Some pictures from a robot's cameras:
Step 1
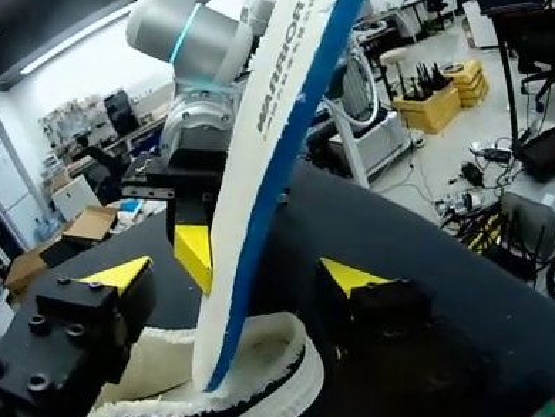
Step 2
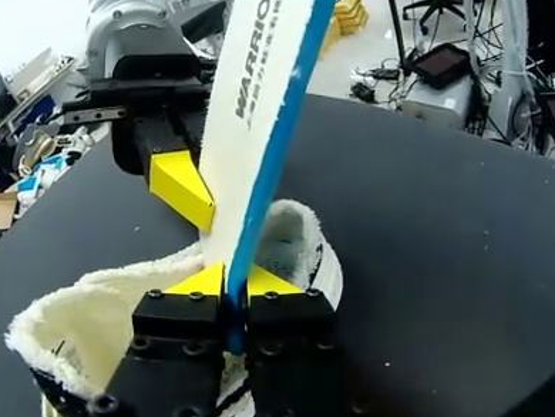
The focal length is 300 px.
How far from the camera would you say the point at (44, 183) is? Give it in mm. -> Close to 925 mm.
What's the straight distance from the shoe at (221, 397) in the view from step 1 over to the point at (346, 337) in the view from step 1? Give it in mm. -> Roughly 105 mm.
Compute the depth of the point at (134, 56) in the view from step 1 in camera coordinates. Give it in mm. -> It's 3732 mm away.
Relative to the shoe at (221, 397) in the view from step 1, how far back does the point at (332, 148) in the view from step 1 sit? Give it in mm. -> Approximately 1644 mm.
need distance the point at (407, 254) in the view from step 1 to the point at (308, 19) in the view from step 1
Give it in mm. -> Close to 232 mm.
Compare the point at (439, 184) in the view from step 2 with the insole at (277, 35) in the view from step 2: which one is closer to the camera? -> The insole at (277, 35) in the view from step 2 is nearer.
